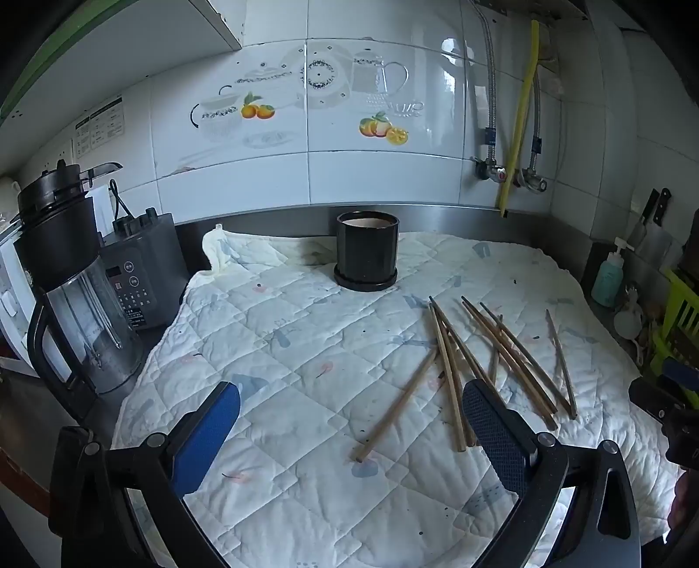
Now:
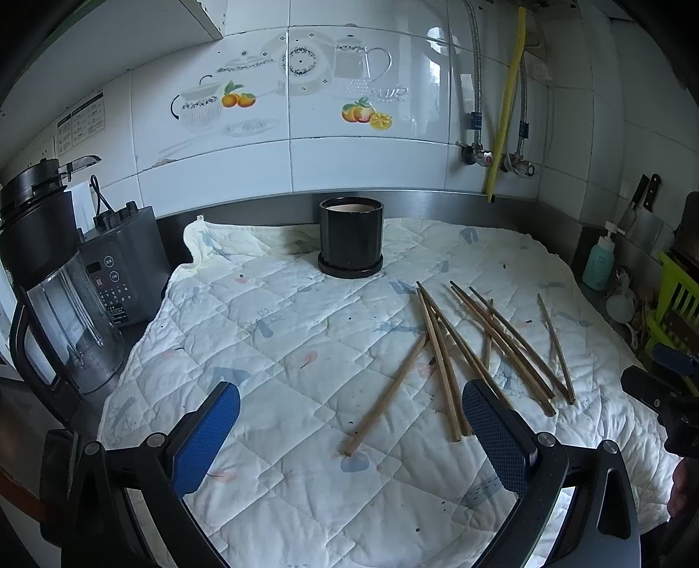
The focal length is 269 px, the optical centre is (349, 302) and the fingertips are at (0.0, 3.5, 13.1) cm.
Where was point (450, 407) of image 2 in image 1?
[457, 419]
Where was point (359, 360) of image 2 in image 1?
[372, 372]
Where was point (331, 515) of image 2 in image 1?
[341, 517]
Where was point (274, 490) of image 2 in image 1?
[288, 492]
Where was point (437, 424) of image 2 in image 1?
[444, 435]
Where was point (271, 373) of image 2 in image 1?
[288, 382]
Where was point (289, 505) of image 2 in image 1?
[302, 507]
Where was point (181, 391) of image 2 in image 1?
[199, 395]
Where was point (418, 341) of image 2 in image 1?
[429, 355]
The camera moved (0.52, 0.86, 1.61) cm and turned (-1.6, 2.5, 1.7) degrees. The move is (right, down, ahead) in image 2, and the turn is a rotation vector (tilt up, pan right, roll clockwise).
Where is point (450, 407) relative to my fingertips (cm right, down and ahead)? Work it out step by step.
In image 1: (457, 419)
Lens distortion: too large to triangulate
Depth by eye ≈ 26.4 cm
Right of the camera ≈ 11.1 cm
Down from the camera ≈ 11.6 cm
Offset = (right, down, depth) - fingertips = (11.1, 11.6, 26.4) - (0.0, 3.5, 13.1) = (11.1, 8.1, 13.3) cm
If I closed now, would that point be between the fingertips? no
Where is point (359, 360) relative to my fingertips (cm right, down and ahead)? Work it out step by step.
In image 1: (372, 372)
Lens distortion: small
Without the rotation = (372, 372) rotated by (1.6, -2.5, -1.7) degrees = (362, 363)
Shift in x = 362 - 359 = 3 px, too small to triangulate
Depth by eye ≈ 33.0 cm
Right of the camera ≈ 1.2 cm
Down from the camera ≈ 7.3 cm
Offset = (right, down, depth) - fingertips = (1.2, 7.3, 33.0) - (0.0, 3.5, 13.1) = (1.2, 3.8, 19.9) cm
If I closed now, would that point be between the fingertips? no
